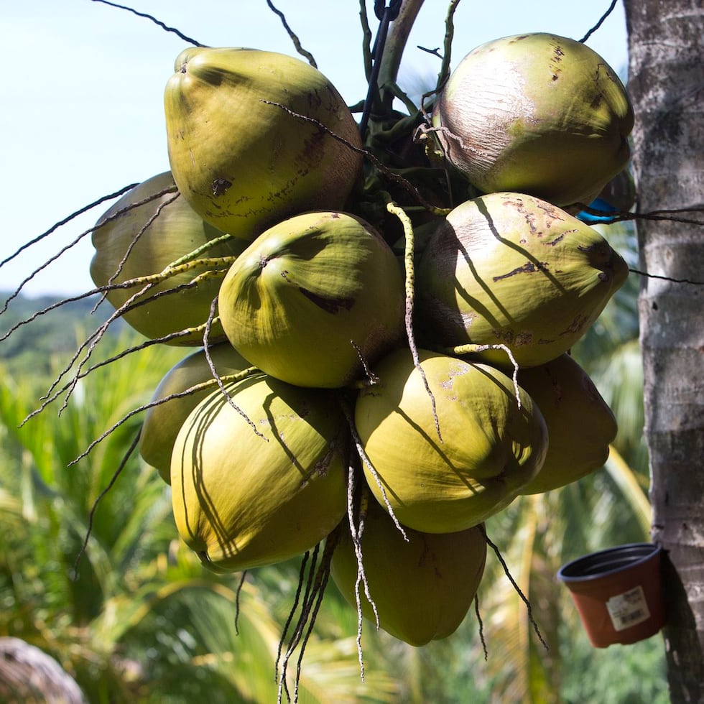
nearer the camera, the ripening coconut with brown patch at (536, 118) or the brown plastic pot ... the ripening coconut with brown patch
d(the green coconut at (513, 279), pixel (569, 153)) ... 17 centimetres
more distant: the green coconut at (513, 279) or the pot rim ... the pot rim
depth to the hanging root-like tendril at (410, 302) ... 125 centimetres
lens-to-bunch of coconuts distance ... 128 centimetres
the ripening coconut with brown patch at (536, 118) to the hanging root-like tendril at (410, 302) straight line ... 26 centimetres
